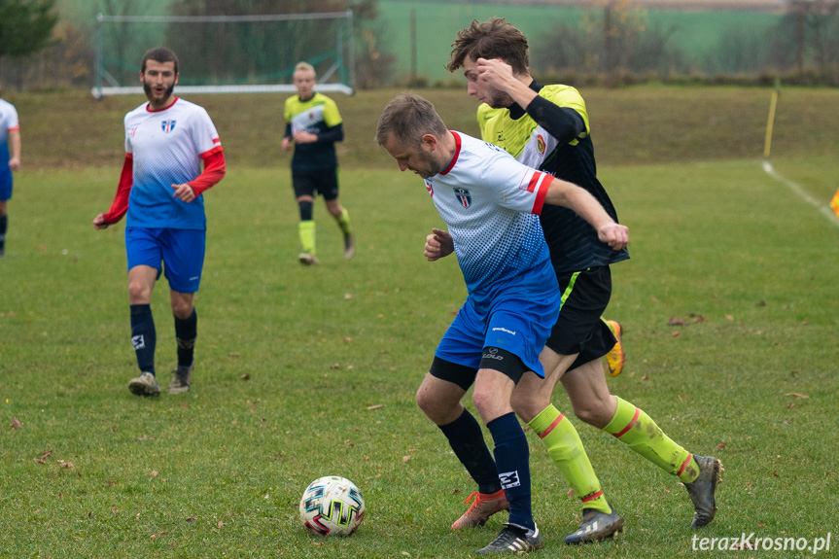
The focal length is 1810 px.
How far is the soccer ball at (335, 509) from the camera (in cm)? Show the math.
Opposite edges: (299, 506), (364, 506)
True span ≈ 29.7 cm
Span in the image = 364 - 299 = 65 px
Distance = focal length · true span / span in the image = 1810 · 29.7 / 65 = 827.0 cm
